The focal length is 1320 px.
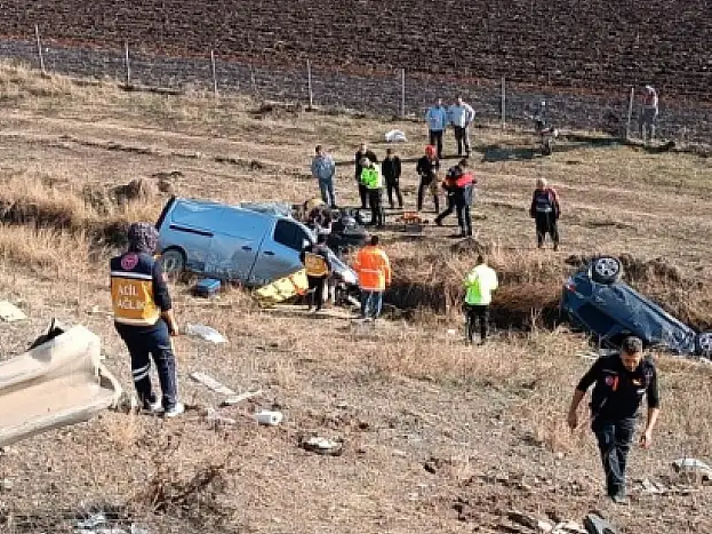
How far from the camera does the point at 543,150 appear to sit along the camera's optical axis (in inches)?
1029

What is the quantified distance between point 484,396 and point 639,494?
281 cm

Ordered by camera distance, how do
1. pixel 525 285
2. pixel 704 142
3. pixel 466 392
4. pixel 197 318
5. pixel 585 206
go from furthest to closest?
pixel 704 142 > pixel 585 206 > pixel 525 285 > pixel 197 318 > pixel 466 392

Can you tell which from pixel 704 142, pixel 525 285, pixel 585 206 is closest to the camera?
pixel 525 285

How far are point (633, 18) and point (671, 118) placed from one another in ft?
36.4

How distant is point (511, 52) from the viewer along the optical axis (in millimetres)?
36977

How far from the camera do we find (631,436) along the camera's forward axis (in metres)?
9.36

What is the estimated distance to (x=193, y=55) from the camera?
1526 inches

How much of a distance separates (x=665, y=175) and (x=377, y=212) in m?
6.32

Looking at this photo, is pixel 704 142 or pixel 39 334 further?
pixel 704 142

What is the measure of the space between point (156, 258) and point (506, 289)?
9343 millimetres

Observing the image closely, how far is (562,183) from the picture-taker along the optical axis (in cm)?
2419

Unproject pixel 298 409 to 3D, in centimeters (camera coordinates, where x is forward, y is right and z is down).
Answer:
(1134, -49, 122)

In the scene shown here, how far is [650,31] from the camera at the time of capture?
3818 cm

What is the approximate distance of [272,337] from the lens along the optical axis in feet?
48.4

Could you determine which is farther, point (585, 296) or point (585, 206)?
point (585, 206)

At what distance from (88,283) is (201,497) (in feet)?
29.8

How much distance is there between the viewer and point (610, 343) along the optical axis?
15893mm

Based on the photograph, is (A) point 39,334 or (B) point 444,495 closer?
(B) point 444,495

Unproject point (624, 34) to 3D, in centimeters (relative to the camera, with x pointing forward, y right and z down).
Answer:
(3804, 782, -676)

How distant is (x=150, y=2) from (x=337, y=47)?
10.3 metres

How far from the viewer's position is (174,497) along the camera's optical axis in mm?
8369

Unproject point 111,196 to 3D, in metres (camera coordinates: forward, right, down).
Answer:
(22.50, -4.11, -1.20)
